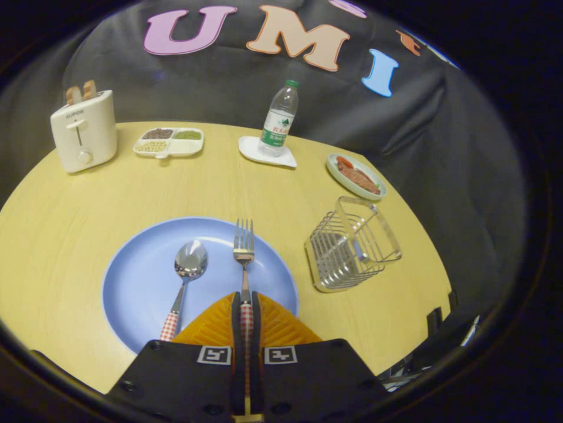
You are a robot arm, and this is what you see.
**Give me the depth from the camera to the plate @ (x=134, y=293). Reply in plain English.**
Along the camera's viewing axis, the plate @ (x=134, y=293) is 14 cm out.

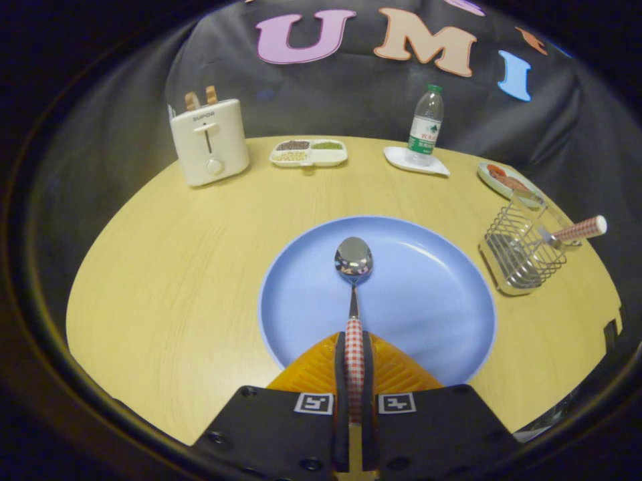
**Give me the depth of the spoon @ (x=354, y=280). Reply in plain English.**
Along the camera's viewing axis, the spoon @ (x=354, y=280) is 19 cm out.

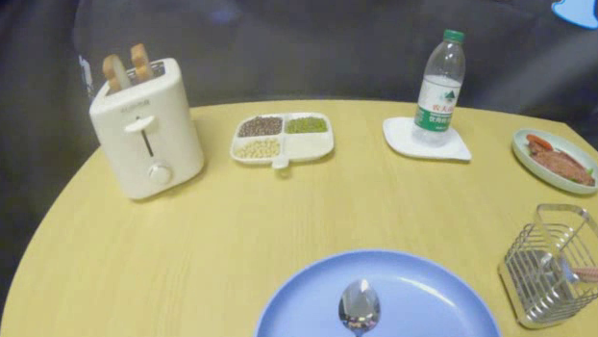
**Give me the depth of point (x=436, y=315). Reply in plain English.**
Along the camera's viewing axis, point (x=436, y=315) is 23 cm out.

